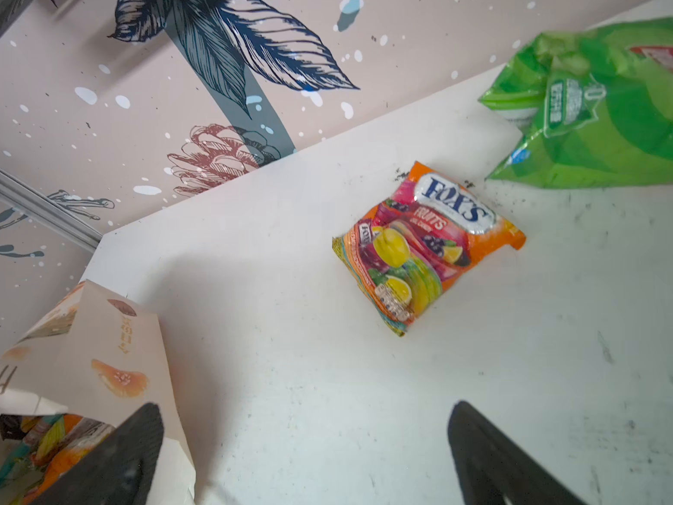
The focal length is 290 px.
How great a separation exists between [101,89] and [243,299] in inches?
16.73

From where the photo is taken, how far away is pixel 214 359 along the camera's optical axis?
0.366 meters

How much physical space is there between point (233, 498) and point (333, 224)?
304 mm

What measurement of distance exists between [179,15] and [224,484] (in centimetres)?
55.1

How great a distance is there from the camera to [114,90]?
45.6cm

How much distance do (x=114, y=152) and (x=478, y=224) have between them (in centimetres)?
66.3

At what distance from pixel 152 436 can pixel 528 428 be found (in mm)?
245

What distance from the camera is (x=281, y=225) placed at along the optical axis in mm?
442

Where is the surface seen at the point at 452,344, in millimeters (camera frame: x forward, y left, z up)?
(270, -101, -76)

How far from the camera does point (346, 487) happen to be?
246 mm

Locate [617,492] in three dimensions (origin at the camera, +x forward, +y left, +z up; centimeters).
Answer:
(19.5, -16.8, -13.5)

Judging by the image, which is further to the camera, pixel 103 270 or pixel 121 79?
pixel 103 270

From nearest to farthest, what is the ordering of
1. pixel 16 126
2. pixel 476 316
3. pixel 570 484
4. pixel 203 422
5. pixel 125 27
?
pixel 570 484 < pixel 476 316 < pixel 203 422 < pixel 125 27 < pixel 16 126

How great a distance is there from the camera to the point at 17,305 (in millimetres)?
576

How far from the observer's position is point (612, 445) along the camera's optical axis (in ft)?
0.673

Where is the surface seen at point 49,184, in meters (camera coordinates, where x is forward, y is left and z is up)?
(0.601, 0.663, 0.147)

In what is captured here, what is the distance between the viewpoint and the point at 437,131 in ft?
1.347

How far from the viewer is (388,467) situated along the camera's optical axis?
0.243m

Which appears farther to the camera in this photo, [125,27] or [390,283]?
[125,27]

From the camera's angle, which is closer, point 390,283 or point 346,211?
point 390,283

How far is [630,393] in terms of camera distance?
0.214 meters

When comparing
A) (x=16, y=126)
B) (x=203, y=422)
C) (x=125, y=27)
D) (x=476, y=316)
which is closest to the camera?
(x=476, y=316)

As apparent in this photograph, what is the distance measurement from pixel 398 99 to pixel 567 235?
1.024ft
